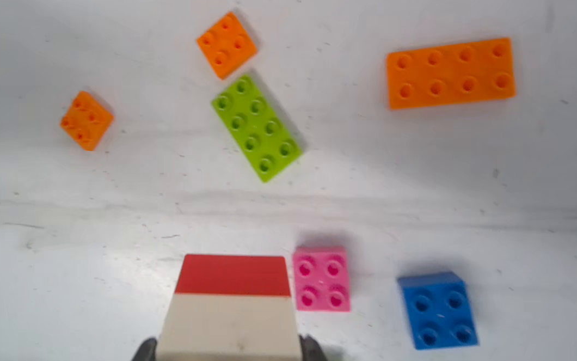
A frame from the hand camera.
How far off is pixel x=445, y=183 from whoever took this picture (centimetres)? A rough figure will do.
Around 23 cm
Say the depth of pixel x=513, y=26. Report lengths in centimetres. A rough figure will do.
Around 23 cm
Work out how far pixel x=4, y=37 is from the camera's viewpoint. Report lengths in centimetres. A rough figure will do.
Around 27 cm
what depth is pixel x=558, y=225 at
Report lengths in centimetres. A rough figure will do.
Around 23 cm
What is the depth value of pixel x=290, y=165 (centimetres)? A rough figure will do.
Around 24 cm
Camera distance of pixel x=542, y=138 (centimetres)? A rough figure will do.
Around 23 cm
From where this photo was taken, how far away is pixel x=157, y=5 (centimetres)? A rough figure will do.
Around 25 cm
